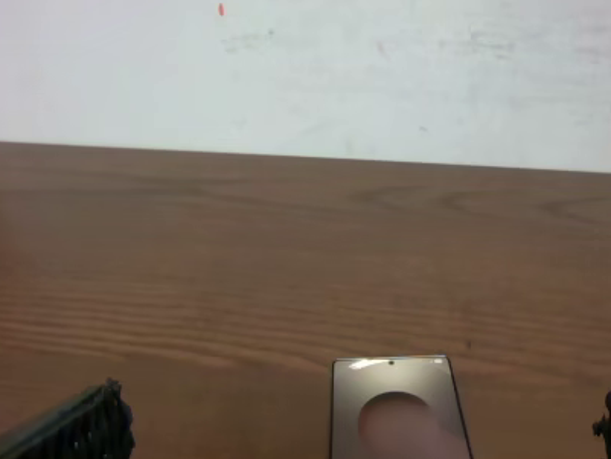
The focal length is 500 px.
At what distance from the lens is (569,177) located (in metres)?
0.566

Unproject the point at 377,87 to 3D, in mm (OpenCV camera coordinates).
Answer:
(85, -167, 580)

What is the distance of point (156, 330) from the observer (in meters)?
0.372

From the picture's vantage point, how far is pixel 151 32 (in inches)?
23.86

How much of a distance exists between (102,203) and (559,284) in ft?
1.492

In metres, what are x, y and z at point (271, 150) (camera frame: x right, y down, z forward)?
(-0.040, -0.101, 0.647)

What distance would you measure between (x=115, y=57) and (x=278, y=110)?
0.201m

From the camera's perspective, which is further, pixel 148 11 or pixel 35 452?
pixel 148 11

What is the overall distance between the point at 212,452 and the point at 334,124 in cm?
42.6

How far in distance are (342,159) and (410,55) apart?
15.1cm

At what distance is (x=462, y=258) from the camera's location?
43.0 cm

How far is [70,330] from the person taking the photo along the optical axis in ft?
1.238

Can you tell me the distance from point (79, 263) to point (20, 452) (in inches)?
16.00

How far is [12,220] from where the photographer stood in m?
0.524

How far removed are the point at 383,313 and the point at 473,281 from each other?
88mm

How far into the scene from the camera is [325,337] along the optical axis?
0.354 metres

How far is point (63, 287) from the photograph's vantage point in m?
0.422

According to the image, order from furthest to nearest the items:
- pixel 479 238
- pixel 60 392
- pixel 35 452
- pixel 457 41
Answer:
pixel 457 41, pixel 479 238, pixel 60 392, pixel 35 452

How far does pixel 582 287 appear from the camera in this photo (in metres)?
0.386

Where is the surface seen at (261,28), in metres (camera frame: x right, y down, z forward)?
(-0.048, -0.228, 0.578)

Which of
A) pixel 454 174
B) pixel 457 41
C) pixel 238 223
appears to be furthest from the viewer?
pixel 454 174

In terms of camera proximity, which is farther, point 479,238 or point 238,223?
point 238,223

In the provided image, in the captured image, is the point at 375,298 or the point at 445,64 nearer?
the point at 375,298
